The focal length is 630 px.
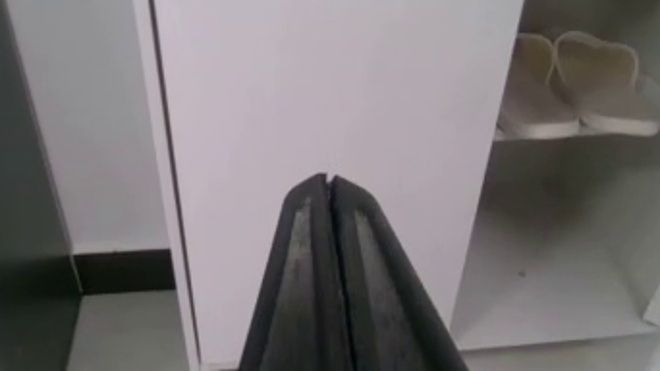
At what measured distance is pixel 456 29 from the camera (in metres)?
0.408

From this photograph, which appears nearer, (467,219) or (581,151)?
(467,219)

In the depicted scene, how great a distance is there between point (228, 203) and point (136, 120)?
28.3 cm

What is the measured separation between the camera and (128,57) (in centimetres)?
64.5

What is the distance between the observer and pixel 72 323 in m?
0.736

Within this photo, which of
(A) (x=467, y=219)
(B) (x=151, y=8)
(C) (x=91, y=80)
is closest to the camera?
(B) (x=151, y=8)

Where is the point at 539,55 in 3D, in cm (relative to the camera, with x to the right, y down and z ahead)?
(18.7, -11.6, 59.0)

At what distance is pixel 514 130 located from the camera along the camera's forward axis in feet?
1.723

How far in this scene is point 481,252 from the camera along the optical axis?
69.8 centimetres

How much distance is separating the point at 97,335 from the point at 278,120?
46.0cm

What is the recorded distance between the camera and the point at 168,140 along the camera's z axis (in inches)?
16.57

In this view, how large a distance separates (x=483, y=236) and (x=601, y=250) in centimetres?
12.5

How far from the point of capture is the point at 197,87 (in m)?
0.402

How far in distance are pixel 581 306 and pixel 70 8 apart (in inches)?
23.05

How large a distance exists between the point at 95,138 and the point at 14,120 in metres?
0.099

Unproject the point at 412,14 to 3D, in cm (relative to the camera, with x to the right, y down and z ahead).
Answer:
(4.9, -10.4, 39.8)

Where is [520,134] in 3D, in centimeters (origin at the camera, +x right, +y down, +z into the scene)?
(15.1, -4.0, 52.1)

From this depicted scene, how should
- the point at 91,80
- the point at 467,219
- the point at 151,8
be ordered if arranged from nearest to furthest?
1. the point at 151,8
2. the point at 467,219
3. the point at 91,80

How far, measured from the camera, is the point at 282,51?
0.397m

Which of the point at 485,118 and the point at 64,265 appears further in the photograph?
the point at 64,265

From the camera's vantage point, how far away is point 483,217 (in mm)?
743

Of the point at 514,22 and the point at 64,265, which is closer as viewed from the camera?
the point at 514,22
